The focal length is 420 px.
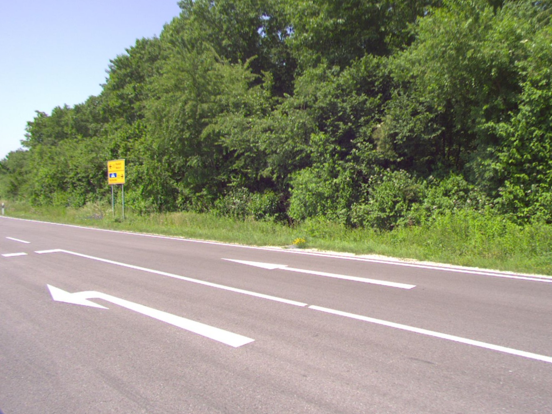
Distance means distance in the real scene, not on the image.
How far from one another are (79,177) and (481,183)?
33.9 meters

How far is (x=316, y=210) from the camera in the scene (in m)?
16.8

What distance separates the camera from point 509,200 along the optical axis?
1172 centimetres

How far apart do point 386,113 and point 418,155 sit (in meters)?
2.04

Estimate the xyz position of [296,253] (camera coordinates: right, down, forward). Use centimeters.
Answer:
(55, 115, 1070)

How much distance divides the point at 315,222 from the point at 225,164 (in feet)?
30.7

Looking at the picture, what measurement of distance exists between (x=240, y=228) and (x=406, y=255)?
306 inches

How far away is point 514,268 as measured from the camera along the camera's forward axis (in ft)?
27.1

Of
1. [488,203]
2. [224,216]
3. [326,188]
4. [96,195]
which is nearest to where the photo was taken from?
[488,203]

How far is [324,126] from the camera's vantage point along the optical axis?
59.9ft

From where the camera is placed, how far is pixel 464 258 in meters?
8.98

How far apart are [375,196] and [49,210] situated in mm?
32303

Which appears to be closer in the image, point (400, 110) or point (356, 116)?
point (400, 110)

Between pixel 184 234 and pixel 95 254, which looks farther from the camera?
pixel 184 234

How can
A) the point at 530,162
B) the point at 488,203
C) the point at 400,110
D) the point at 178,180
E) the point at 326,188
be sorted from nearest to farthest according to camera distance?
the point at 530,162
the point at 488,203
the point at 400,110
the point at 326,188
the point at 178,180

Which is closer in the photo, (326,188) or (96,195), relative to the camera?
(326,188)

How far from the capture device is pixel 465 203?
13.3 metres

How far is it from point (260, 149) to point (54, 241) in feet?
29.7

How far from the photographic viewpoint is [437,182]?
1443 centimetres

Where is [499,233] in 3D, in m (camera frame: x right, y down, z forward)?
(5.99, 0.69, 10.79)

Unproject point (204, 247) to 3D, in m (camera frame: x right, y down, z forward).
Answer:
(-2.06, 1.14, 12.41)

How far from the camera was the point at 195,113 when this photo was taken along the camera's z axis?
70.4 feet

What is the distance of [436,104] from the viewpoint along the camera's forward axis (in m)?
13.1
